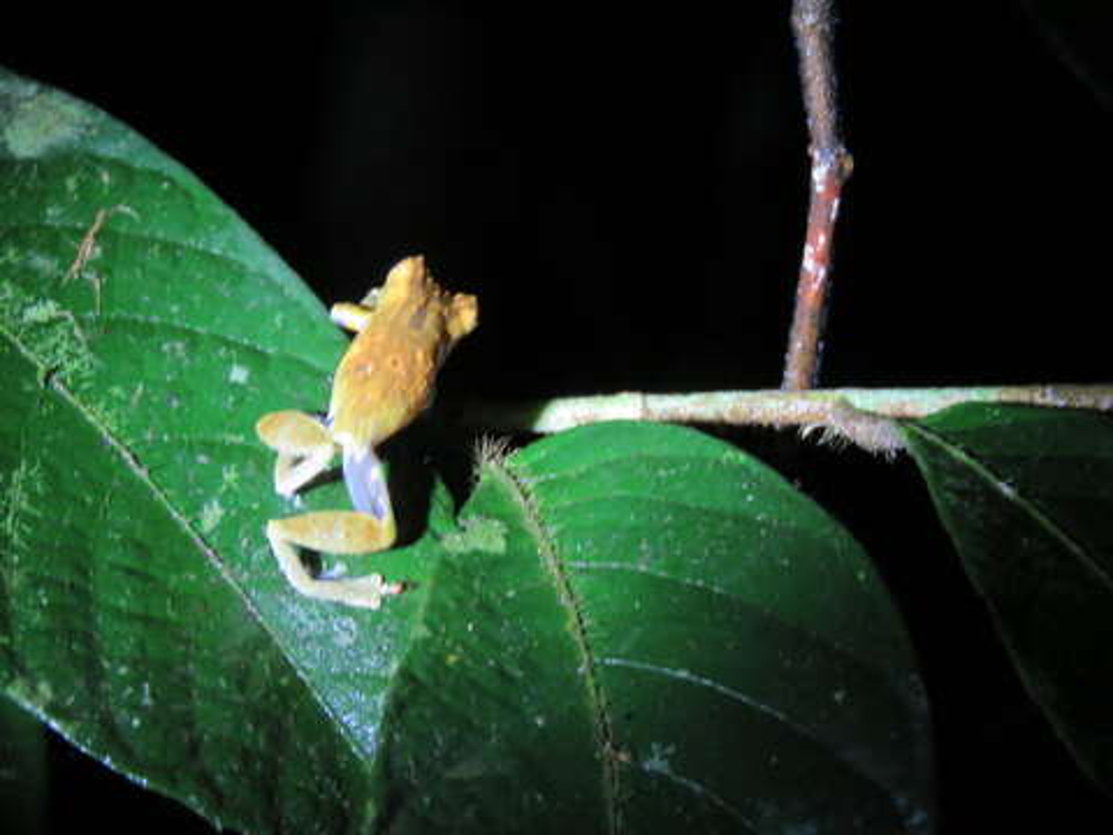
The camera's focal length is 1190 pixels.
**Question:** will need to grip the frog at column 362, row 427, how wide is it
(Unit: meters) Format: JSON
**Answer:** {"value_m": 0.013}

